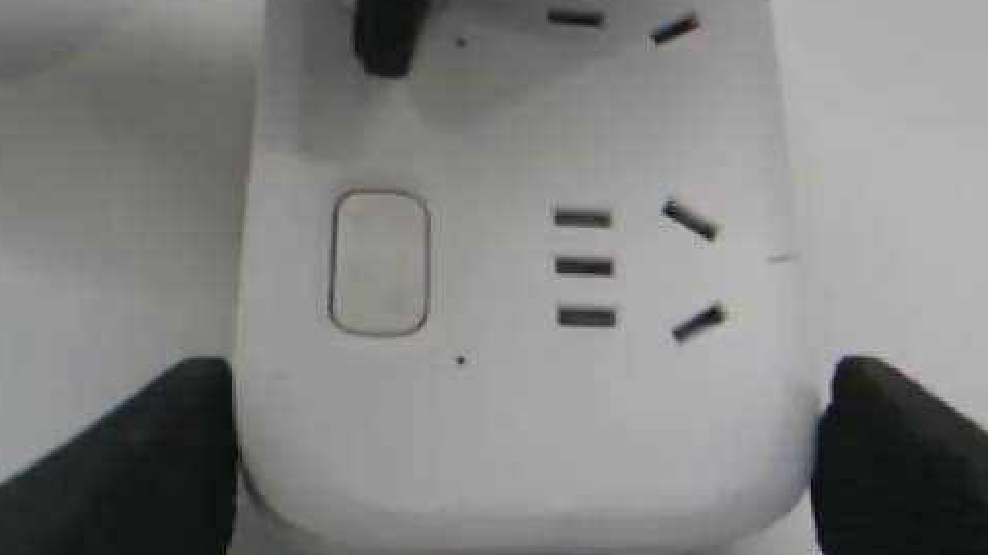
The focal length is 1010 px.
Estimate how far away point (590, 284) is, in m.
0.12
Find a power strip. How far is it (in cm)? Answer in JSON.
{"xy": [510, 414], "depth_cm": 11.2}
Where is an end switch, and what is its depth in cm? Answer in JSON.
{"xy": [378, 264], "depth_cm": 11.6}
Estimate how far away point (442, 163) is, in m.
0.12
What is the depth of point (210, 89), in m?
0.15
